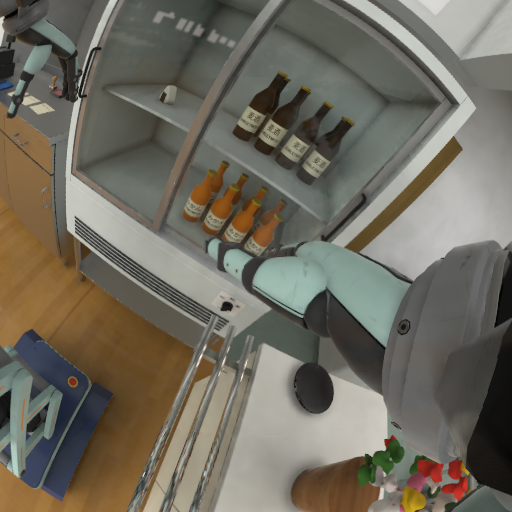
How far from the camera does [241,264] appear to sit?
0.13m

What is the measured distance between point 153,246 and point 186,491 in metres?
0.80

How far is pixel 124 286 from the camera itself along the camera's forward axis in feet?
3.60

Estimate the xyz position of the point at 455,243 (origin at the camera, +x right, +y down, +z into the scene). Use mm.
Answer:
(1809, -113, 1513)

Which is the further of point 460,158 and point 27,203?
point 460,158

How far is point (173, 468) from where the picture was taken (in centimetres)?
56.1

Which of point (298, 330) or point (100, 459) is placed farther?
point (298, 330)

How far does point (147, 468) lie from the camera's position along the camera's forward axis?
0.27 meters

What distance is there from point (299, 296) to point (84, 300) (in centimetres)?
138.2

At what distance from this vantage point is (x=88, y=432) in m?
0.56

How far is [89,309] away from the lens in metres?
1.01

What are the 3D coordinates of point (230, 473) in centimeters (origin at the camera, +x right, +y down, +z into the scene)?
(-5.6, 48.2, 34.1)

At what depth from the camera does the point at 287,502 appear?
0.32 m

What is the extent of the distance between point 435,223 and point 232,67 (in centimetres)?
192.1

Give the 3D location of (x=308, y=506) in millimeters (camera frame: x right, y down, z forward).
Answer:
(117, 559, 276)

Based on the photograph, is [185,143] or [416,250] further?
[416,250]

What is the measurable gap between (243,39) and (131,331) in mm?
1337

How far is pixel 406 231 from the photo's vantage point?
160.7 centimetres

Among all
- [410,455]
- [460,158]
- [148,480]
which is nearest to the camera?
[148,480]

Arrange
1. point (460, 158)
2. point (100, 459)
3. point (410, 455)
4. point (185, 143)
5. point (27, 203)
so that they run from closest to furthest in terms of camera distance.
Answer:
point (185, 143)
point (100, 459)
point (27, 203)
point (460, 158)
point (410, 455)

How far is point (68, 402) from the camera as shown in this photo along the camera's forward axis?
557mm

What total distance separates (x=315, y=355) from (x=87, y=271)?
5.670 feet

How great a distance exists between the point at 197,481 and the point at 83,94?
3.790 ft
